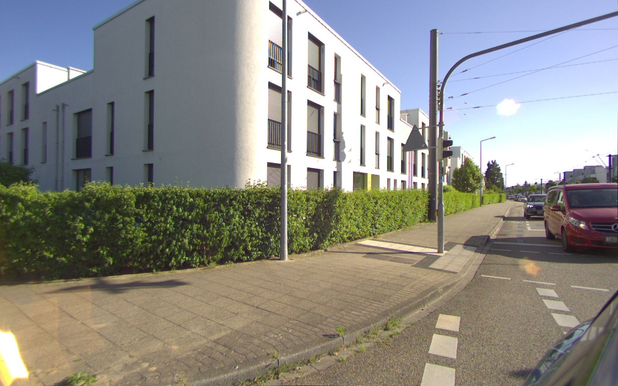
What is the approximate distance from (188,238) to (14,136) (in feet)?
79.3

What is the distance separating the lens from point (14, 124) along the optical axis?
865 inches

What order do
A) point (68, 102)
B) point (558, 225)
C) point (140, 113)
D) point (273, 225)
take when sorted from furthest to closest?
point (68, 102) > point (140, 113) > point (558, 225) > point (273, 225)

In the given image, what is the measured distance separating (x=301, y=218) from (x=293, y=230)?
423 millimetres

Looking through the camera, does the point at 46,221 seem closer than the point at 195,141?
Yes

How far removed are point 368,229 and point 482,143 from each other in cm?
3756

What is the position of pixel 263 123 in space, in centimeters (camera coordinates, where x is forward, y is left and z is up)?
(1130, 145, 225)

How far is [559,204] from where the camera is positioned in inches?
385

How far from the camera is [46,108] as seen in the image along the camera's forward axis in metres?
18.8

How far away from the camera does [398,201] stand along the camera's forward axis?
1281cm

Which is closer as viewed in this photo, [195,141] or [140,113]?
[195,141]

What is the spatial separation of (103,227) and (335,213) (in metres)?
5.27

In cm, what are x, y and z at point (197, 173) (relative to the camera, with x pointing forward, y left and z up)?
(1112, 375, 53)

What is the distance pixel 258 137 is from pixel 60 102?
13.8 meters

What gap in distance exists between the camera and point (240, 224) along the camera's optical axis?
20.7ft

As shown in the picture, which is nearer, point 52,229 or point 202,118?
point 52,229

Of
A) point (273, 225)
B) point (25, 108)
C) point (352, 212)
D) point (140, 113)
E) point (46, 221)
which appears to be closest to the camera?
point (46, 221)

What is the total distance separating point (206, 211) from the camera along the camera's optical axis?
19.3 ft

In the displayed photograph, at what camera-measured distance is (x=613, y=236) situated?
804 centimetres

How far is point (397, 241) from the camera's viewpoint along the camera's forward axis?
10.0 meters

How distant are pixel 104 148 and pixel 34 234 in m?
11.3

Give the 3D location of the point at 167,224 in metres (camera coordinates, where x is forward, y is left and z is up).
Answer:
(5.53, 2.38, -0.59)

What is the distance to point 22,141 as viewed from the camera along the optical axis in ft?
69.7
